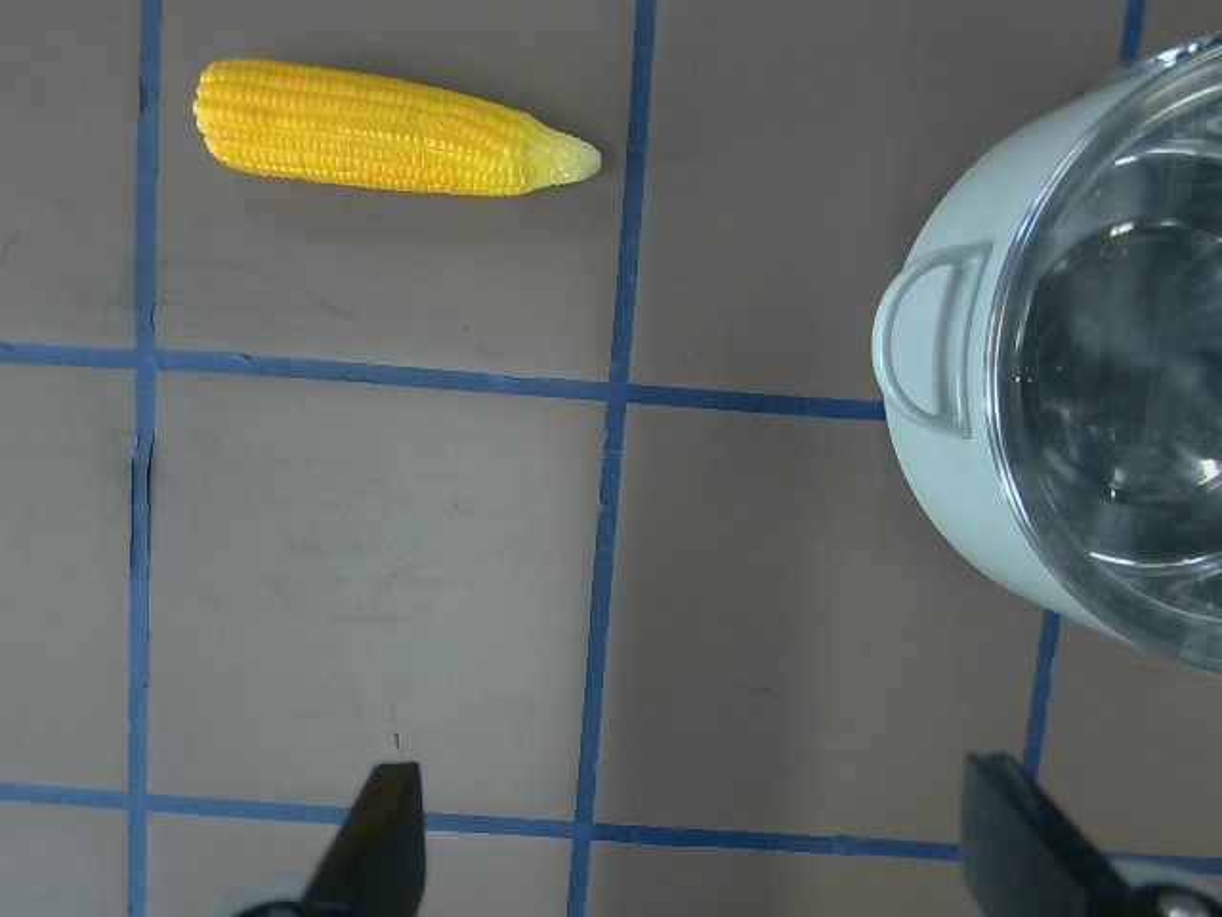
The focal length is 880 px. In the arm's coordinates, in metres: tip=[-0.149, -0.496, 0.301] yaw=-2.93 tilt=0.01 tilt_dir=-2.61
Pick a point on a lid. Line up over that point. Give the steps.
Lid: at (1104, 333)
Spot straight below the gripper: (635, 512)
Offset right in the picture ≈ 0.221 m
Offset up in the picture ≈ 0.091 m
Picture right, in the arm's axes = (cos(yaw), sin(yaw)) = (cos(-2.93), sin(-2.93)) = (-0.978, -0.210)
Picture up, in the arm's axes = (-sin(yaw), cos(yaw)) = (0.210, -0.978)
Move = offset right × picture right + offset up × picture up = 0.221 × (-0.978, -0.210) + 0.091 × (0.210, -0.978) = (-0.197, -0.135) m
Goal = tip + move = (-0.149, -0.496) + (-0.197, -0.135) = (-0.346, -0.631) m
Length of the move = √((-0.197)² + (-0.135)²) = 0.239 m
Lined up to begin with (within 0.02 m)? 0.239 ≥ 0.02, so no
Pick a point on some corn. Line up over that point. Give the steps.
Corn: at (277, 119)
Spot straight below the gripper: (635, 512)
Offset right in the picture ≈ -0.160 m
Offset up in the picture ≈ 0.186 m
Picture right, in the arm's axes = (cos(yaw), sin(yaw)) = (cos(-2.93), sin(-2.93)) = (-0.978, -0.210)
Picture up, in the arm's axes = (-sin(yaw), cos(yaw)) = (0.210, -0.978)
Move = offset right × picture right + offset up × picture up = -0.160 × (-0.978, -0.210) + 0.186 × (0.210, -0.978) = (0.196, -0.148) m
Goal = tip + move = (-0.149, -0.496) + (0.196, -0.148) = (0.047, -0.644) m
Length of the move = √(0.196² + (-0.148)²) = 0.246 m
Lined up to begin with (within 0.02 m)? 0.246 ≥ 0.02, so no
